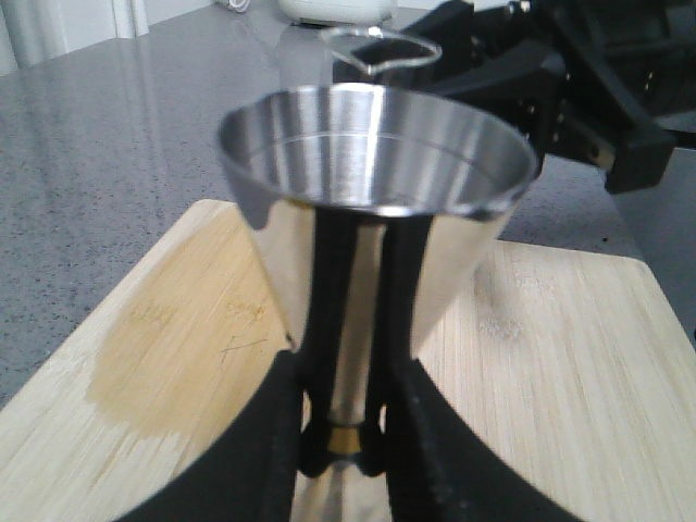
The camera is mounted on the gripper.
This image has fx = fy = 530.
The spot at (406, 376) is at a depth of 3.8 inches.
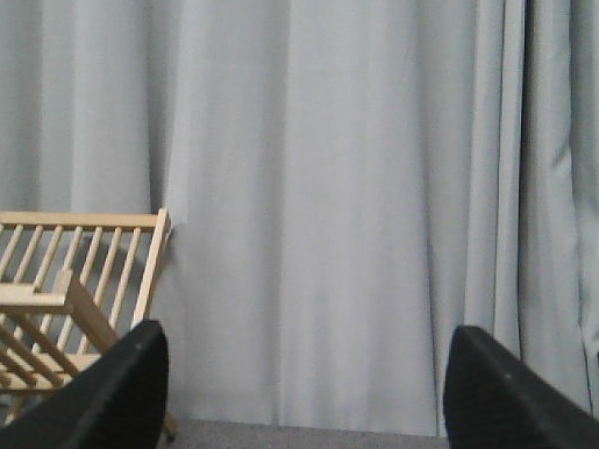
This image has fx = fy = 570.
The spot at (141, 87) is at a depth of 27.1 inches.
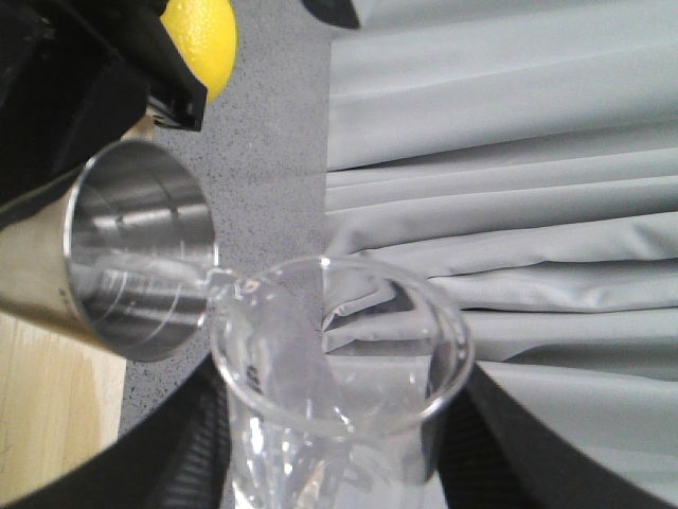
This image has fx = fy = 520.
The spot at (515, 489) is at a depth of 2.8 inches.
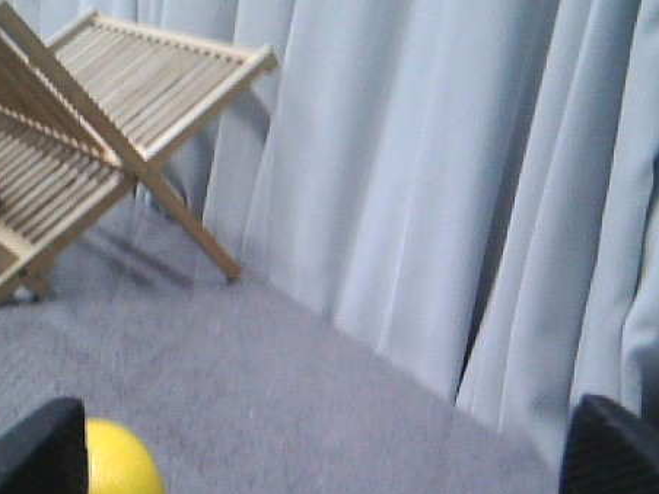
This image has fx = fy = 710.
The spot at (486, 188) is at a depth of 25.5 inches.
